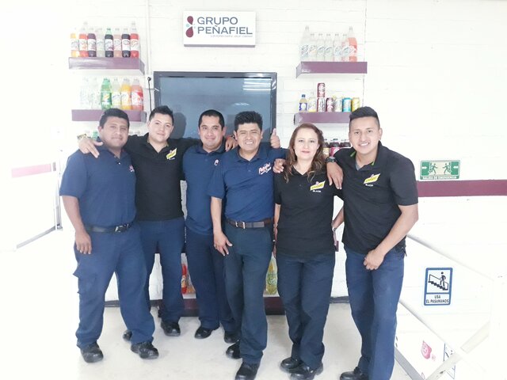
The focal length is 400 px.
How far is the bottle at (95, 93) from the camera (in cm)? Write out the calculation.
Endpoints: (94, 77), (94, 109)
True size ≈ 26.3 cm
Apparent size = 109 - 77 = 32 px
Distance = focal length · true size / apparent size = 400 · 26.3 / 32 = 328.8 cm
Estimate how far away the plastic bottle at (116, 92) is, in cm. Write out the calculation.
Endpoints: (115, 77), (116, 107)
True size ≈ 24.8 cm
Apparent size = √((116 - 115)² + (107 - 77)²) = 30 px
Distance = focal length · true size / apparent size = 400 · 24.8 / 30 = 330.7 cm
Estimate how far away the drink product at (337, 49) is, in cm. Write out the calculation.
Endpoints: (337, 33), (337, 61)
True size ≈ 24.2 cm
Apparent size = 61 - 33 = 28 px
Distance = focal length · true size / apparent size = 400 · 24.2 / 28 = 345.7 cm
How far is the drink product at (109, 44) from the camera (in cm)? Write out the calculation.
Endpoints: (108, 28), (108, 57)
True size ≈ 23.5 cm
Apparent size = 57 - 28 = 29 px
Distance = focal length · true size / apparent size = 400 · 23.5 / 29 = 324.1 cm
